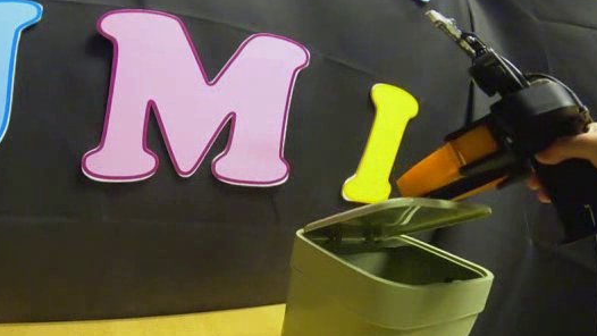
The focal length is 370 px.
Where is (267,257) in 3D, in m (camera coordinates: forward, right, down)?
(0.631, -0.054, 0.180)

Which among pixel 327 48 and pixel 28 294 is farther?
pixel 327 48

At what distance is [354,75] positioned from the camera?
2.175 ft

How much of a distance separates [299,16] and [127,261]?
55.3 cm

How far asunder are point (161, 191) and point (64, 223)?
15.7cm

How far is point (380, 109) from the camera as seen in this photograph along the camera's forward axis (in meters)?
0.706

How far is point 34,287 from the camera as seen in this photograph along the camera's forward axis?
1.413ft

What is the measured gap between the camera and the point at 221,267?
23.66 inches

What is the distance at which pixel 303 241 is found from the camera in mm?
402

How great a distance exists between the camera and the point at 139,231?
50.7 centimetres

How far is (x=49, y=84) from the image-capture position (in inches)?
15.35

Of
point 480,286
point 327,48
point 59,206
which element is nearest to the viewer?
point 480,286

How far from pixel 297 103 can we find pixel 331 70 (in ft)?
0.344

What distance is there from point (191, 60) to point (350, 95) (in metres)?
0.293

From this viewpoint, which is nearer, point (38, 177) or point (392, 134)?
point (38, 177)

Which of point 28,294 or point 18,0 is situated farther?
point 28,294

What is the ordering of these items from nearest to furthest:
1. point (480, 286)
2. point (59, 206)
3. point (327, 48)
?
point (480, 286), point (59, 206), point (327, 48)

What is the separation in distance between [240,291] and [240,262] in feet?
0.231

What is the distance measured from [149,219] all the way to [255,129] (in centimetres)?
22.7

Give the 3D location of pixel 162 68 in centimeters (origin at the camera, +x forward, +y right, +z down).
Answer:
(47.3, -17.5, -16.6)

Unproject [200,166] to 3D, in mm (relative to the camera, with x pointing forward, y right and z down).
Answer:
(533, -145, -4)

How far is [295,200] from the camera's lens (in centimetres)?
63.1

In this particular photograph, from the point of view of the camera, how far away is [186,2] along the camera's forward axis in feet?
1.585
